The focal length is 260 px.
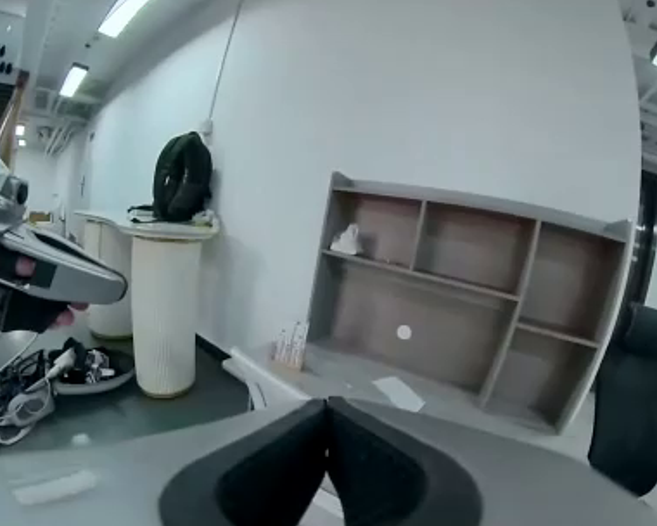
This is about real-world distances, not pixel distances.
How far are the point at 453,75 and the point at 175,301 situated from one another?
52.84 inches

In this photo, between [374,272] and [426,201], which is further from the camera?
[374,272]

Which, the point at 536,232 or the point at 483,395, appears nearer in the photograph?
the point at 536,232

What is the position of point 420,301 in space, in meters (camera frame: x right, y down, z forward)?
(0.309, 0.130, 0.840)

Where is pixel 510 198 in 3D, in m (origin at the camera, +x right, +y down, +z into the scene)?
(0.555, -0.200, 0.694)

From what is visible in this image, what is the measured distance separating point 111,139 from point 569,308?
4068 mm

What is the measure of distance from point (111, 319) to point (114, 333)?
0.312ft

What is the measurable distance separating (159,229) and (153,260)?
0.405ft

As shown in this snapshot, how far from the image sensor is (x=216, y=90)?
1.348 m

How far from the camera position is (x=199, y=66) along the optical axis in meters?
1.457

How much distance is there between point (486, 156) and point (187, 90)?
1897 mm

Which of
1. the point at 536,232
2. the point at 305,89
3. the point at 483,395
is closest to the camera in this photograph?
the point at 536,232

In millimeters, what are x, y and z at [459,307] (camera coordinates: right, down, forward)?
(417, 140, 777)

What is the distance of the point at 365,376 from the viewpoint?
2.502ft

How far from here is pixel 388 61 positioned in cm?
84.6

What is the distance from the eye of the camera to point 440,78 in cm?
76.3

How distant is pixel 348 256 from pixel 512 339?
0.587 m

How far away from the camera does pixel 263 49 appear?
3.784ft

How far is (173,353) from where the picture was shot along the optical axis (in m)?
0.992

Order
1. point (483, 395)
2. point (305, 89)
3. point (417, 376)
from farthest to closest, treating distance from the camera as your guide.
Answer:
point (305, 89), point (417, 376), point (483, 395)

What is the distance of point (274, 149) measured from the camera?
112.7 cm

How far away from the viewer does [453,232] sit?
2.560 feet

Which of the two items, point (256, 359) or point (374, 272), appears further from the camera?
point (374, 272)
